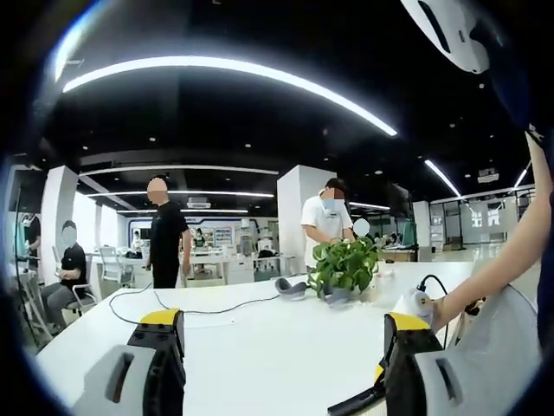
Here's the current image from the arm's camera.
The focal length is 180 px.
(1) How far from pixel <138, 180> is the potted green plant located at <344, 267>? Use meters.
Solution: 4.65 metres.
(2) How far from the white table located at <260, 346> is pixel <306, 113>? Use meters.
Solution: 2.37 metres.
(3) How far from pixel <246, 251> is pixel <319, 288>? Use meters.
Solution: 2.70 metres.
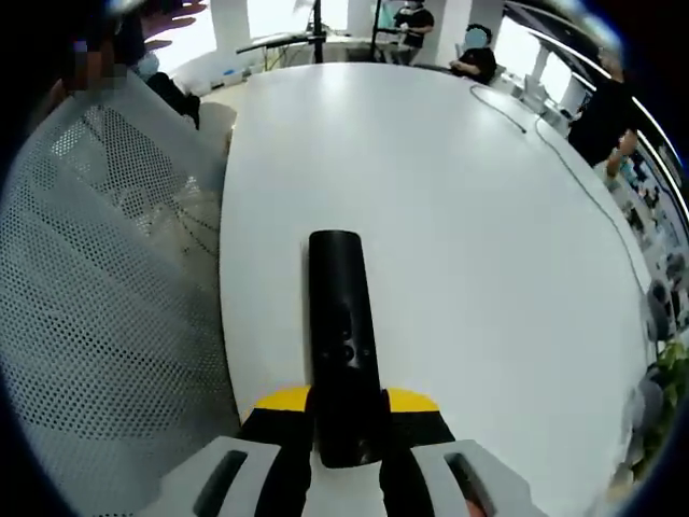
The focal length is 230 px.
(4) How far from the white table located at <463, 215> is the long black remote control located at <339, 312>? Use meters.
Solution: 0.15 metres.
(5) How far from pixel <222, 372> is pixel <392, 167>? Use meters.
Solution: 0.24 metres.
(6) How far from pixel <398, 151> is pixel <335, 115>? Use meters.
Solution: 0.12 metres.
